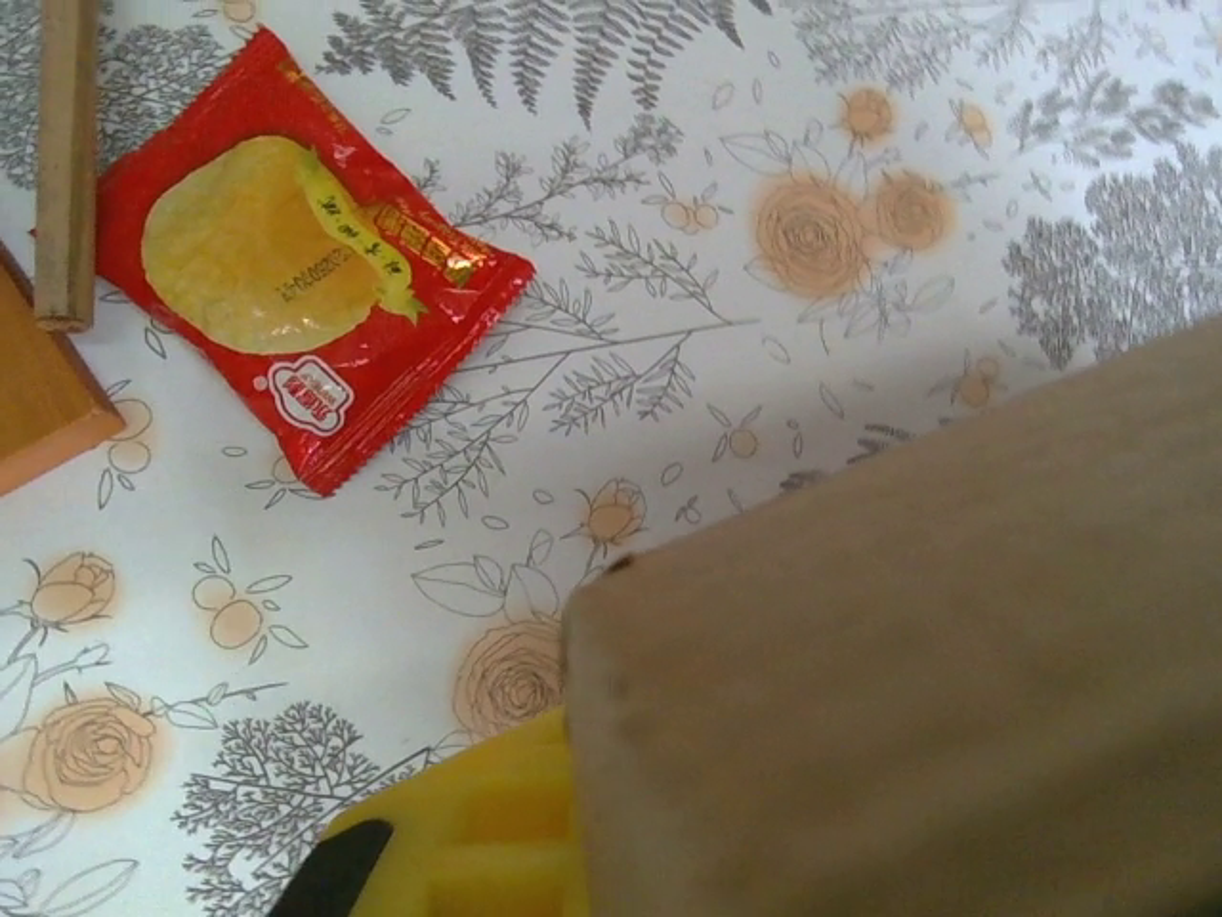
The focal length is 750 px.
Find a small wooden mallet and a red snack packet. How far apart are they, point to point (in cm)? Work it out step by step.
Small wooden mallet: at (73, 276), depth ≈ 17.5 cm
Red snack packet: at (260, 230), depth ≈ 19.2 cm
Offset in the image plane ≈ 4.0 cm
Depth offset = 19.2 − 17.5 = 1.7 cm
Total distance = √(offset in the image plane² + depth offset²) = √(4.0² + 1.7²) = 4.3 cm
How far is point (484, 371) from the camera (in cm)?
21.8
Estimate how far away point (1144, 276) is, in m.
0.284
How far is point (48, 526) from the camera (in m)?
0.185
